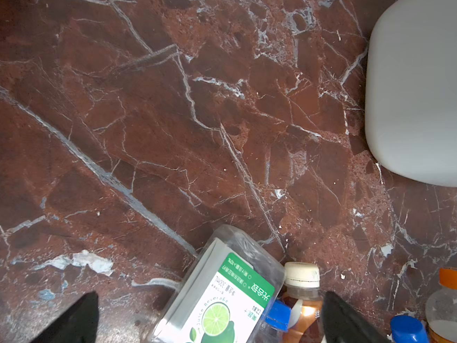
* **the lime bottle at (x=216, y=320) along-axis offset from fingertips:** 5.1 centimetres
